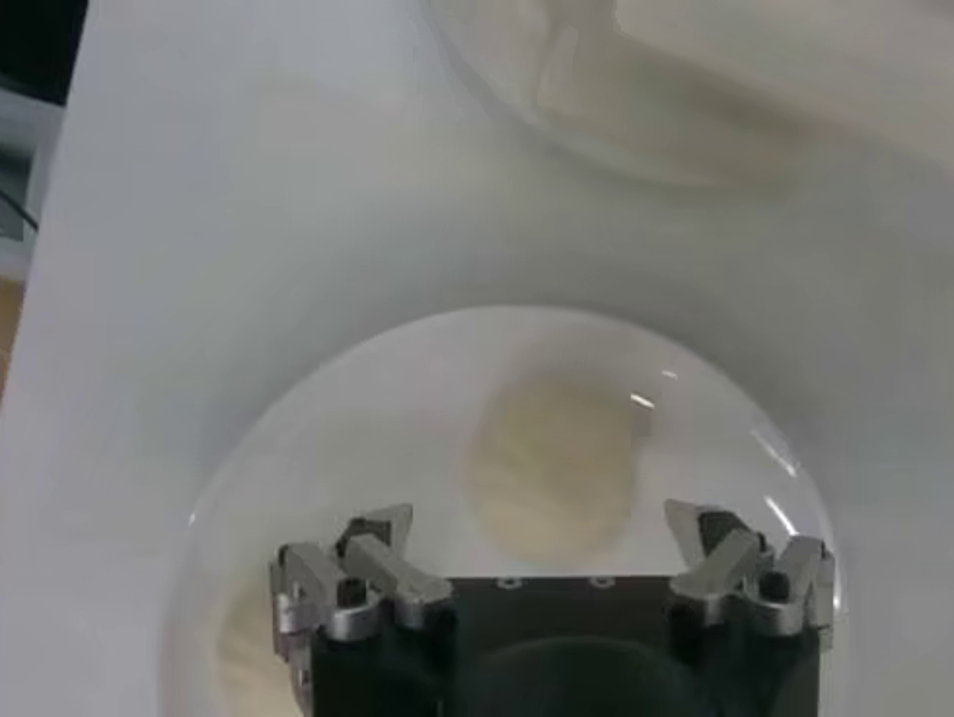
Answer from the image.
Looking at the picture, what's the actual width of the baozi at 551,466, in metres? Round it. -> It measures about 0.08 metres.
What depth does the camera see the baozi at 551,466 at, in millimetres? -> It's 301 millimetres away.
